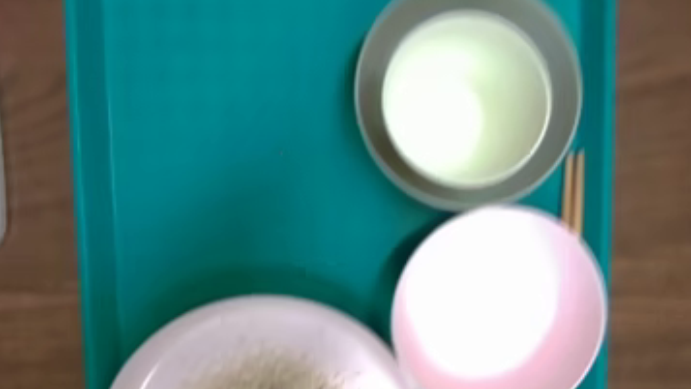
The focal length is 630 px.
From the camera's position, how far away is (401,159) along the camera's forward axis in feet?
1.038

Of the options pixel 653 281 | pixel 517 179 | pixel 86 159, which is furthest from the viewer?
pixel 653 281

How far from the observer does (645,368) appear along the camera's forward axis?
382 millimetres

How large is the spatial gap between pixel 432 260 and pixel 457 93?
95 millimetres

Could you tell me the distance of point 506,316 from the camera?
37.2 centimetres

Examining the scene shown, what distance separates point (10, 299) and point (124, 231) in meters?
0.074

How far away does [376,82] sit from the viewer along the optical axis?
0.983 feet

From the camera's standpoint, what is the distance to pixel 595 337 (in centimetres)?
32.9

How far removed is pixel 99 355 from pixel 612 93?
0.329 m

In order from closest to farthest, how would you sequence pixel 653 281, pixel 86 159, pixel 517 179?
1. pixel 517 179
2. pixel 86 159
3. pixel 653 281

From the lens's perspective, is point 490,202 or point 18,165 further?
point 18,165

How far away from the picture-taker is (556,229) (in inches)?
12.81

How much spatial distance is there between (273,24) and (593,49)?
0.186 meters

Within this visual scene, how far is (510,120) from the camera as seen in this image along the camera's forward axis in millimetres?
287

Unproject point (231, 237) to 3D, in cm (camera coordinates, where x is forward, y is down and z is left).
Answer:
(36.9, 2.5, 6.5)

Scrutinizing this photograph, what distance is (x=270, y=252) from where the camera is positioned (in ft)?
1.213

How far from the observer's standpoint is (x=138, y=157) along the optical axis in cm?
36.6

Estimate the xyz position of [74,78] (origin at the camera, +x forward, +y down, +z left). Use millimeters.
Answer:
(352, -60, 141)

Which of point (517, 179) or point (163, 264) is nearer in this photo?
point (517, 179)

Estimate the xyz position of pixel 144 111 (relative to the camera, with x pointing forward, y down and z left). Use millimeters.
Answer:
(366, -45, 110)

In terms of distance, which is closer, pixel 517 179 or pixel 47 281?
pixel 517 179

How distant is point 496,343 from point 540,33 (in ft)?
0.593

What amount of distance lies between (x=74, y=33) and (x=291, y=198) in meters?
0.140
